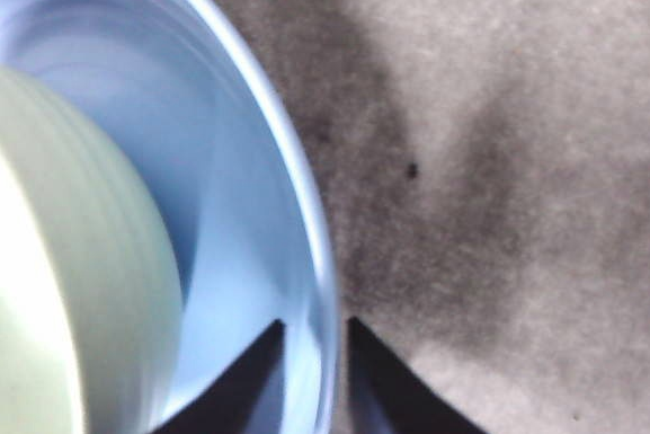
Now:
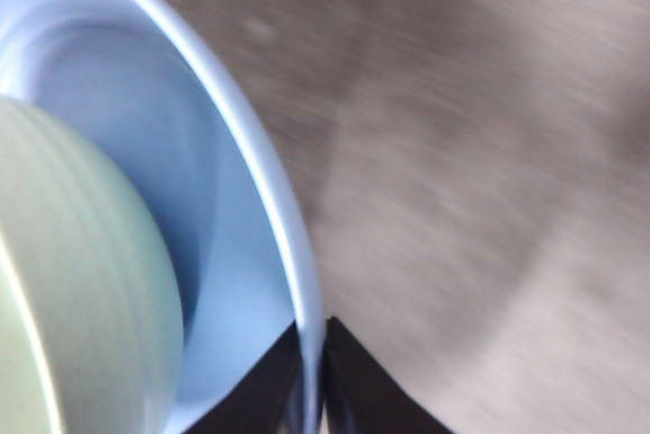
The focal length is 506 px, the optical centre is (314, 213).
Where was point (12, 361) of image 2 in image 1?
out of view
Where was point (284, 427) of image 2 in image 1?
on the gripper
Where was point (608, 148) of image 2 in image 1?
out of view
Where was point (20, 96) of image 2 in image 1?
out of view
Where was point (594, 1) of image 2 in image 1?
out of view
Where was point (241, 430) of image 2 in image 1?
on the gripper
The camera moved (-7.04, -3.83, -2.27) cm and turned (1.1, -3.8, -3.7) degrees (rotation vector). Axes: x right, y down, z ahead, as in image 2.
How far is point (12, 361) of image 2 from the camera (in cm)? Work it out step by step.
Same point in image 1: out of view, so can't triangulate
Depth by eye: about 17.2 cm
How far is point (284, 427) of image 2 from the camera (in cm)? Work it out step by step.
Same point in image 1: it moves with the camera, so can't triangulate
Depth by eye: about 8.5 cm
